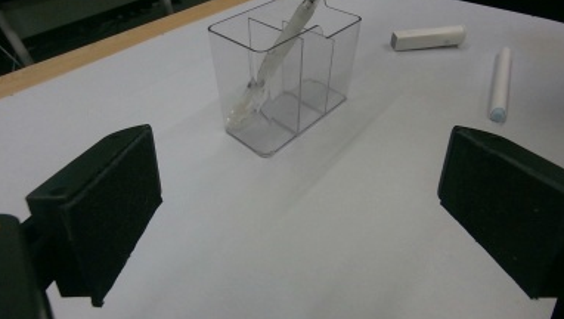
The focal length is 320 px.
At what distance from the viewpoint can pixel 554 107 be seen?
0.33 metres

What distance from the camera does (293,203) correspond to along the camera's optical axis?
25.1cm

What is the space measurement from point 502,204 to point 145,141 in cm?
8.4

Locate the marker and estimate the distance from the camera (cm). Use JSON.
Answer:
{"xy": [499, 81], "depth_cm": 34.8}

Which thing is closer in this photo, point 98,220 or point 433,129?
point 98,220

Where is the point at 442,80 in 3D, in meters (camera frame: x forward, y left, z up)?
(0.369, -0.184, 0.091)

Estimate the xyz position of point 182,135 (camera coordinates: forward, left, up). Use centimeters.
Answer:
(30.8, 9.6, 2.4)

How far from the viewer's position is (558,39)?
434 millimetres

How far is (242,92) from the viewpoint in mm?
251

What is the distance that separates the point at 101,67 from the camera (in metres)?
0.40

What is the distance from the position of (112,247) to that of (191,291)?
14.9 centimetres

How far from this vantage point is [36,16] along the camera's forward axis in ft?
4.54

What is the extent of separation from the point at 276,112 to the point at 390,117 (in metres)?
0.13

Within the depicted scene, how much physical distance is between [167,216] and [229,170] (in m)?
0.06

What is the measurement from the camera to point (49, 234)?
2.34 inches

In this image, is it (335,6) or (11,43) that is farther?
(11,43)

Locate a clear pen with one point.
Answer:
[278,55]

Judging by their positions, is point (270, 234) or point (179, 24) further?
point (179, 24)

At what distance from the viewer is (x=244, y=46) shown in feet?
0.71
